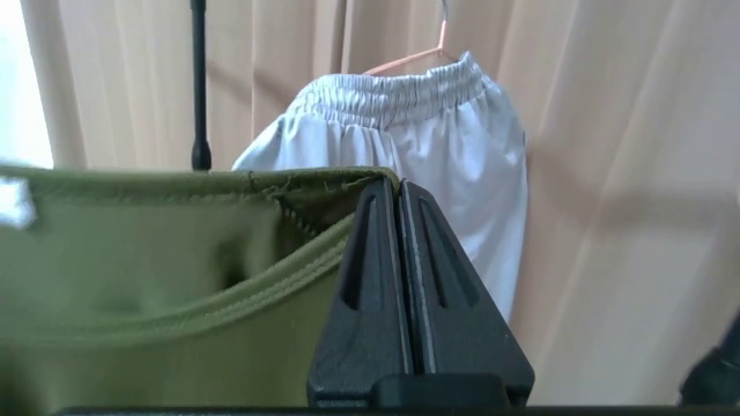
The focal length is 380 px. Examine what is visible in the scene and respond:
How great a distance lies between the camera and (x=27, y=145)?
1090mm

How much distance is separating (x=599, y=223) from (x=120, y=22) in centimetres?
96.7

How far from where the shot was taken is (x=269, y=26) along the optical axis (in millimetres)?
612

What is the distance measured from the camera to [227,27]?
644 mm

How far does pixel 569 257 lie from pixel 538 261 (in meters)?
0.043

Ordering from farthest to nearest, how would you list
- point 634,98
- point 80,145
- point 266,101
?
point 80,145 > point 266,101 > point 634,98

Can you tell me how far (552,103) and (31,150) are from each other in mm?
1393

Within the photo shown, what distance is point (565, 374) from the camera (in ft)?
1.934

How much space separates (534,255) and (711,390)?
0.920 feet

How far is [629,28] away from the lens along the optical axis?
0.415 meters

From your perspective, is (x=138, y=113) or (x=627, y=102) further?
(x=138, y=113)

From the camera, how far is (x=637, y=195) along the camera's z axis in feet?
1.534

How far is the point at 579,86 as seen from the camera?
0.456m

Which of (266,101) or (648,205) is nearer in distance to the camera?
(648,205)

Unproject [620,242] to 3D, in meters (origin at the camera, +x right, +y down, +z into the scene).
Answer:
(0.335, 0.042, 0.495)

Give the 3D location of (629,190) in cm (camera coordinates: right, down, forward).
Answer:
(33.0, -2.6, 46.9)

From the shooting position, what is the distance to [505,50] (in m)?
0.480

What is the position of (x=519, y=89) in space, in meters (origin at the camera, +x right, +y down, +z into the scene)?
(0.198, -0.158, 0.488)

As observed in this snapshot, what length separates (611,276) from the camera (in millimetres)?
513

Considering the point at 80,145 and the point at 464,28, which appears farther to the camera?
the point at 80,145

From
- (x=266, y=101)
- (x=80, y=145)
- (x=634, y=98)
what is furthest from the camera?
(x=80, y=145)

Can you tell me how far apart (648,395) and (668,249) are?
0.751 ft

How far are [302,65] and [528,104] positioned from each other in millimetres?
362
